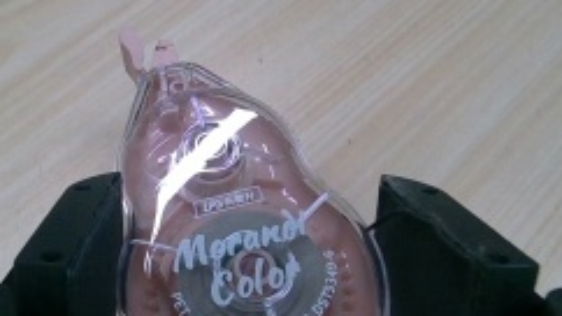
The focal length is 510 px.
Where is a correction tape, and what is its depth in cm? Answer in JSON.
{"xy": [251, 286], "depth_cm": 8.0}
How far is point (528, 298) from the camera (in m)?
0.068
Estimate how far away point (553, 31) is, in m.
0.177
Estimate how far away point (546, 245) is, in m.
0.135
